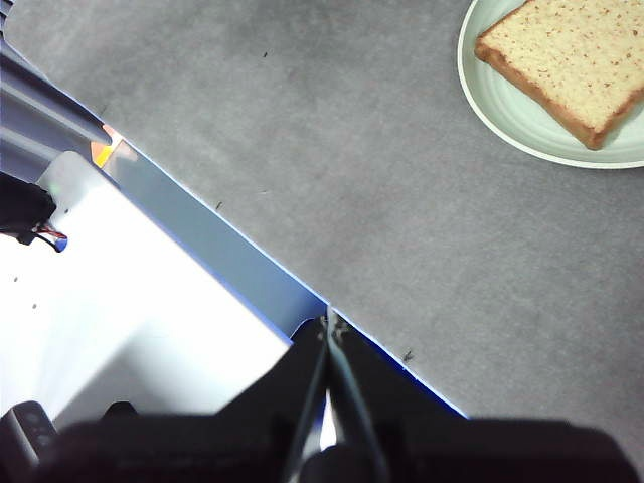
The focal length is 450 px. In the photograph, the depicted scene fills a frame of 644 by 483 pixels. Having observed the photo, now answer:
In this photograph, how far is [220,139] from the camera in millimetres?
441

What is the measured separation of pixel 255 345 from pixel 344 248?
4.27 inches

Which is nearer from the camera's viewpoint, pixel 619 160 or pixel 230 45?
pixel 619 160

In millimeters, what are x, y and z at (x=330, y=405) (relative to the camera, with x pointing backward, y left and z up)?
(-120, 0, -44)

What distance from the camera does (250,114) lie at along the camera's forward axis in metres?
0.44

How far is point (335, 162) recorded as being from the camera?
0.38m

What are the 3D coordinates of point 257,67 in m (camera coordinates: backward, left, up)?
(-0.448, 0.072, 0.170)

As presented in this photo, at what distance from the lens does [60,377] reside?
0.44 metres

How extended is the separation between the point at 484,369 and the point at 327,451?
0.23 metres

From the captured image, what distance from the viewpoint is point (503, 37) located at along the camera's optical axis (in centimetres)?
32.8

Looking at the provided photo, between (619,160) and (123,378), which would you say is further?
(123,378)

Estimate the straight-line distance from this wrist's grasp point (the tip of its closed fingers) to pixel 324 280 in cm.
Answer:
22.4

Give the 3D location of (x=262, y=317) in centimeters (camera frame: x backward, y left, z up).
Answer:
(-37.9, 5.7, -6.5)

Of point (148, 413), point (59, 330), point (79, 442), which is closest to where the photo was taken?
point (79, 442)

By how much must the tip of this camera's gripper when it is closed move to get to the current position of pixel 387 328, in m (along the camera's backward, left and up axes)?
(-0.194, -0.042, -0.038)

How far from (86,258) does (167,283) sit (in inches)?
4.42

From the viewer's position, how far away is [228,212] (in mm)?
413

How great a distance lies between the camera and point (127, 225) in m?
0.46

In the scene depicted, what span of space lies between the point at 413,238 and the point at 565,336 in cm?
11.7

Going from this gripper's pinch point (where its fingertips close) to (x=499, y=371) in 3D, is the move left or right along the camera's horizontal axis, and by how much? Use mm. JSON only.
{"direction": "right", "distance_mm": 109}

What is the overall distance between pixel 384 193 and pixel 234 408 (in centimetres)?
29.1

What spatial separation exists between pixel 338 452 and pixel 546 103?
11.77 inches

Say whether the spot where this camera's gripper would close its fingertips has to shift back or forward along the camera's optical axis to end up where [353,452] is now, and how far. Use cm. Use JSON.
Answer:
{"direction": "back", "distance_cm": 4.5}

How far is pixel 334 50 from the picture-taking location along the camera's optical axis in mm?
415

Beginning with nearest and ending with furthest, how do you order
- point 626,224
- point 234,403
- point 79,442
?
1. point 79,442
2. point 234,403
3. point 626,224

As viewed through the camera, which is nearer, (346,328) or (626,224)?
(346,328)

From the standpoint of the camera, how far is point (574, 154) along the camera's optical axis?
0.31 metres
